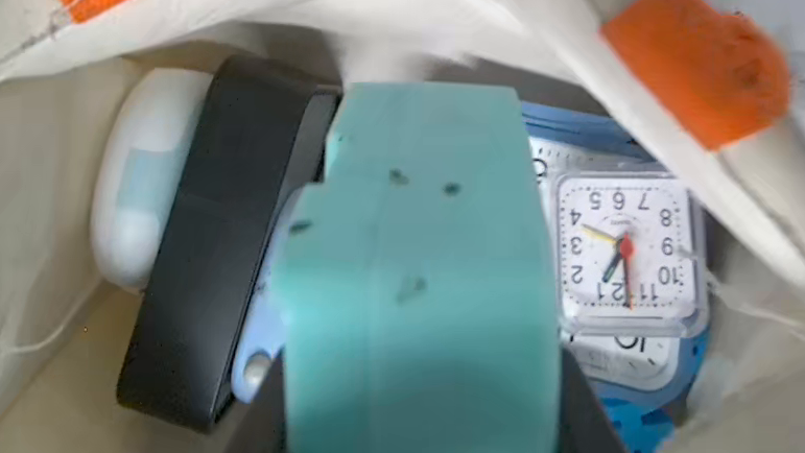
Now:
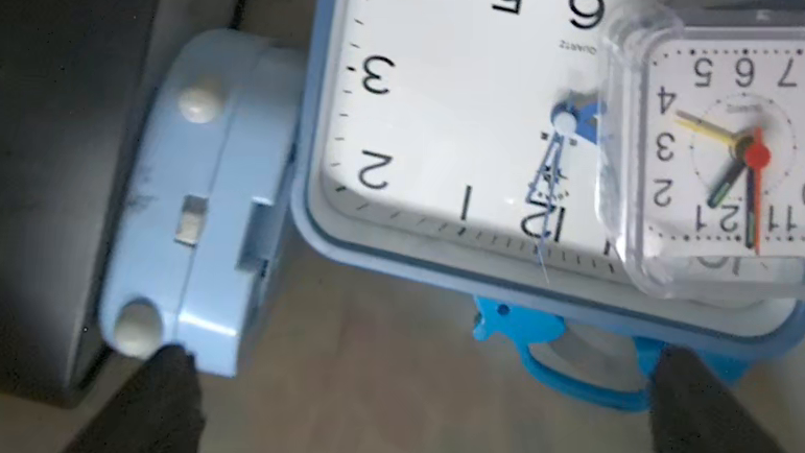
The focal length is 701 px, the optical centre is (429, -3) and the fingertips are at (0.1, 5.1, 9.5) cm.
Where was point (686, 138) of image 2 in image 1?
[588, 240]
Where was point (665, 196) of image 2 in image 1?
[578, 277]
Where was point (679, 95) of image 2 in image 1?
[582, 214]
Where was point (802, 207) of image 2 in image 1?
[659, 284]
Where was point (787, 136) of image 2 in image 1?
[646, 239]
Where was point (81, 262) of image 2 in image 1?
[228, 331]
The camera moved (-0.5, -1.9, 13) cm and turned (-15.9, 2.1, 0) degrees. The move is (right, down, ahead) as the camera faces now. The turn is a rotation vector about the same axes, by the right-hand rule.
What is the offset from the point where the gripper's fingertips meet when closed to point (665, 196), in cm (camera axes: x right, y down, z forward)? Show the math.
Match in image 1: (578, 277)
Lens distortion: small, but non-square pixels can throw off triangulation
Depth: about 16.9 cm
Right of the camera: about 5.7 cm
Down from the camera: about 4.5 cm
Offset = (right, down, depth) - fingertips = (5.7, 4.5, 16.9) - (0.1, 5.1, 9.5) = (5.6, -0.6, 7.4) cm
Between the fingers? no
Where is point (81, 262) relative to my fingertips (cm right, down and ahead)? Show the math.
Match in image 1: (228, 331)
Lens distortion: small, but non-square pixels can throw off triangulation
Depth: about 17.3 cm
Right of the camera: about -8.6 cm
Down from the camera: about 6.1 cm
Offset = (right, down, depth) - fingertips = (-8.6, 6.1, 17.3) - (0.1, 5.1, 9.5) = (-8.7, 1.0, 7.8) cm
Between the fingers? no
